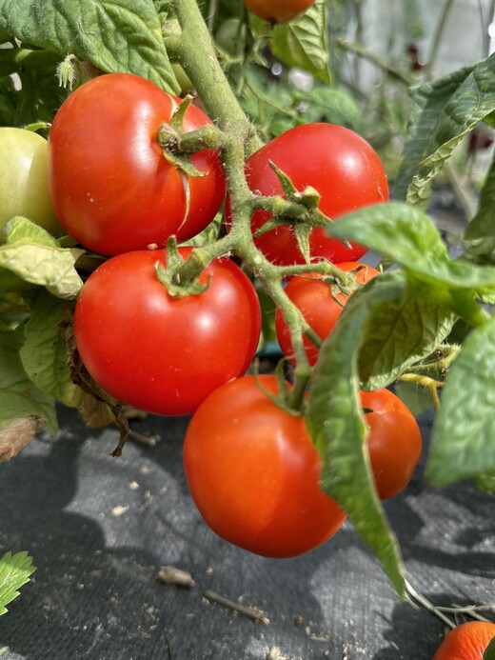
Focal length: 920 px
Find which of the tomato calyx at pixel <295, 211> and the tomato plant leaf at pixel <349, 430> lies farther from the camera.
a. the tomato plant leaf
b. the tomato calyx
b
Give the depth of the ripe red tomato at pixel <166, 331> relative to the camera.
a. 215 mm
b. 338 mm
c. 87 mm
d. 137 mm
b
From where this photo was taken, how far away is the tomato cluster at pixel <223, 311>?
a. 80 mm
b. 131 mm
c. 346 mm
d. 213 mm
c
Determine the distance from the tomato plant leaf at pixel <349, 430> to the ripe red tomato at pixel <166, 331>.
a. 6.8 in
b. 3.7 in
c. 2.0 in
b
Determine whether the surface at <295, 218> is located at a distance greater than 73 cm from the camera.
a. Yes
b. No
b
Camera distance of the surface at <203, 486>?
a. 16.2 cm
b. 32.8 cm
b
